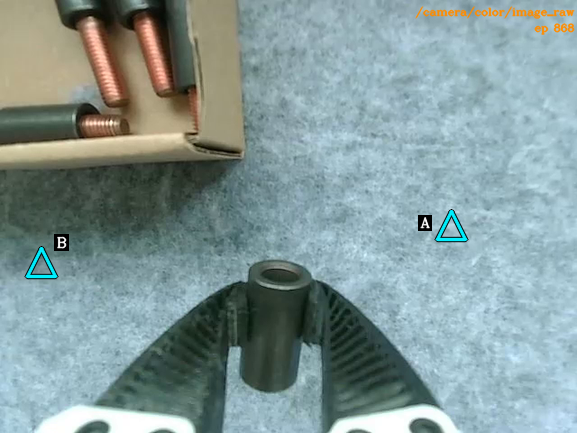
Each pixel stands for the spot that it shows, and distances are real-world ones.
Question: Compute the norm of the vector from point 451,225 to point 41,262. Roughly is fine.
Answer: Close to 168mm.

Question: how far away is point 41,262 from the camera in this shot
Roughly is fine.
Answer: 175mm.

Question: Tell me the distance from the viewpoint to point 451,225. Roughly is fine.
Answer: Looks like 147mm.

